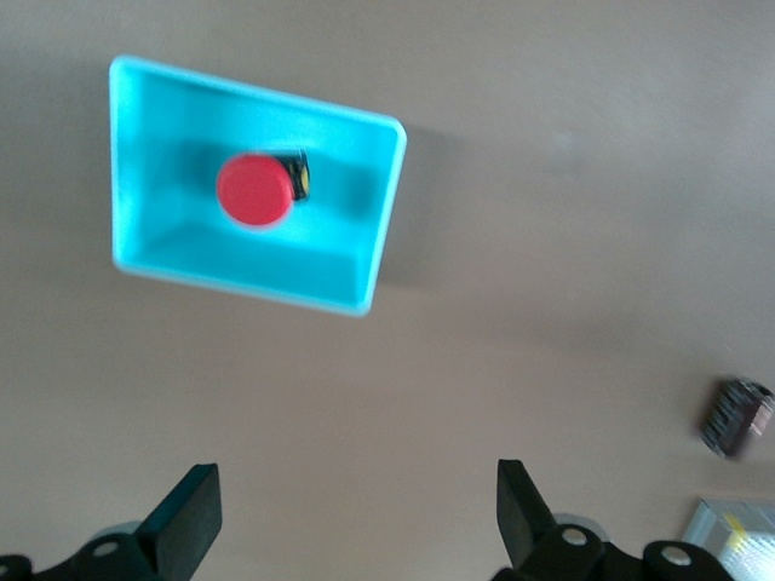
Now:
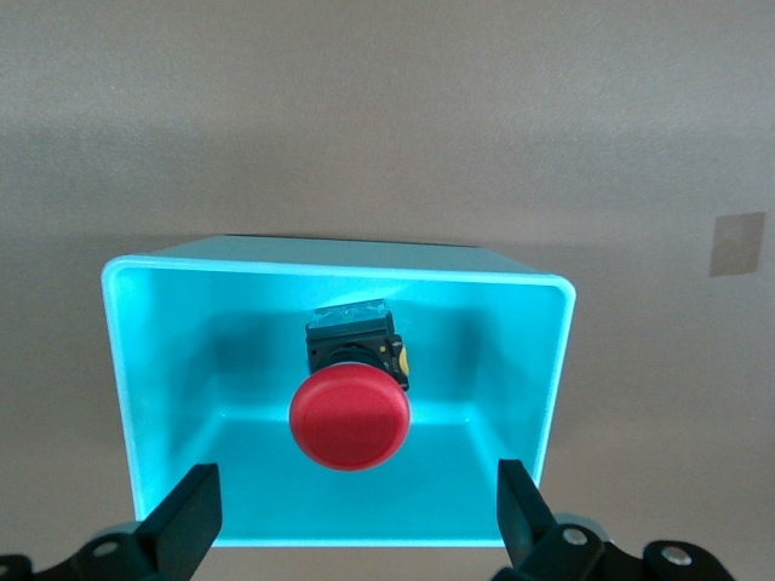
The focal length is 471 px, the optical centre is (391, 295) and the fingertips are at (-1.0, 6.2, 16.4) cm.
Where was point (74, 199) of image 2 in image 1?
[92, 33]
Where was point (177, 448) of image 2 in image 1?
[146, 217]
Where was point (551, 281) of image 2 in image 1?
[393, 124]
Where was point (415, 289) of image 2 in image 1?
[328, 146]
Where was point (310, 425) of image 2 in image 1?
[228, 190]
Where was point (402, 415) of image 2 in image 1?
[287, 198]
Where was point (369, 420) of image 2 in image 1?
[264, 194]
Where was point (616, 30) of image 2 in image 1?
out of view
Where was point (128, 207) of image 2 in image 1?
[132, 47]
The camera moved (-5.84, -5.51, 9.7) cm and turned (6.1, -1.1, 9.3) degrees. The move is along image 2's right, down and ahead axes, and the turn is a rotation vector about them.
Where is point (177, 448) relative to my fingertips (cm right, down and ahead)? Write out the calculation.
Match in image 1: (146, 217)
Lens distortion: small
Without the rotation = (146, 217) rotated by (-6.1, 1.1, -9.3) degrees = (154, 307)
Parallax in y = 307 − 448 = -141 px
Pixels from centre = 307 − 295 = 12 px
Depth = (focal length × move down − pixels from centre × move ahead) / parallax = (471 × (-5.51) − 12 × 9.7) / (-141) = (-2595.21 − 116.4) / (-141) = -2711.61 / (-141) = 19.2 cm
Right of the camera = (x − centre x) × depth / focal length = (177 − 391) × 19.2 / 471 = -8.7 cm
Down from the camera = (y − centre y) × depth / focal length = (448 − 295) × 19.2 / 471 = 6.2 cm
From the fingertips = (right, down, depth) − fingertips = (-8.7, 6.2, 19.2) − (-1.0, 6.2, 16.4) = (-7.7, 0.0, 2.8) cm
Is that point where the fingertips would close? no
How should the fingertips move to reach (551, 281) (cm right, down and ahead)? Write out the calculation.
Match in image 1: (393, 124)
Lens distortion: small
Without the rotation = (393, 124) rotated by (-6.1, 1.1, -9.3) degrees = (379, 180)
Parallax in x = 379 − 551 = -172 px
Pixels from centre = 379 − 391 = -12 px
Depth = (focal length × move right − pixels from centre × move ahead) / parallax = (471 × (-5.84) − (-12) × 9.7) / (-172) = (-2750.64 − (-116.4)) / (-172) = -2634.24 / (-172) = 15.3 cm
Right of the camera = (x − centre x) × depth / focal length = (551 − 391) × 15.3 / 471 = 5.2 cm
Down from the camera = (y − centre y) × depth / focal length = (281 − 295) × 15.3 / 471 = -0.5 cm
From the fingertips = (right, down, depth) − fingertips = (5.2, -0.5, 15.3) − (-1.0, 6.2, 16.4) = (6.2, -6.7, -1.1) cm
Is that point where the fingertips would close? no
